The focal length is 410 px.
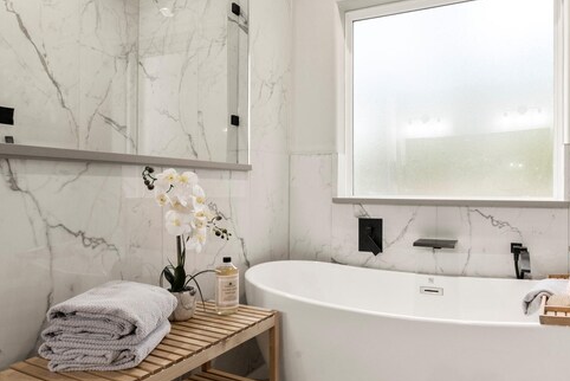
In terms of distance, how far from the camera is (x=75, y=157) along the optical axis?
1309mm

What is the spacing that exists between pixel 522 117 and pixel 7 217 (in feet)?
7.21

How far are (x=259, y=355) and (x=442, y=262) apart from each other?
3.61ft

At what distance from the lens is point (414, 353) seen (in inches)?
55.2

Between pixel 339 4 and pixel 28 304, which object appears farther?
pixel 339 4

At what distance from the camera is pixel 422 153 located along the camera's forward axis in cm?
229

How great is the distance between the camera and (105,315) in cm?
112

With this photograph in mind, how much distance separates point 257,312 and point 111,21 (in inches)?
47.5

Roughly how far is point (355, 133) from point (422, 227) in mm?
720

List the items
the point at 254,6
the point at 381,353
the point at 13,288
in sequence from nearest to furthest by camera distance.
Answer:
the point at 13,288
the point at 381,353
the point at 254,6

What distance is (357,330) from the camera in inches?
58.5

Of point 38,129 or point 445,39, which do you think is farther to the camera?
point 445,39

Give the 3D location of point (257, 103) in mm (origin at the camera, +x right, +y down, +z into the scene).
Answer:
(-148, -479, 2279)

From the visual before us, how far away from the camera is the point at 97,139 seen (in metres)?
1.47

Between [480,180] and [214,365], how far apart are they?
63.8 inches

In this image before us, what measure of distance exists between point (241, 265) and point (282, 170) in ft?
2.11

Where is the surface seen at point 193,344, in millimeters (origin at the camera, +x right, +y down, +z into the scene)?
(-269, 459, 1279)

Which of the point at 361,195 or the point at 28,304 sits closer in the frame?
the point at 28,304

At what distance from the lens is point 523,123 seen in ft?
6.69

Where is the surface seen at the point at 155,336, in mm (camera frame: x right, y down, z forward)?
(-369, 419, 1245)

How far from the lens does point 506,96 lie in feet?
6.82

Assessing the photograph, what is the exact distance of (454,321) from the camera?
4.42 ft

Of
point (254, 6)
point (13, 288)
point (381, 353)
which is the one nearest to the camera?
point (13, 288)
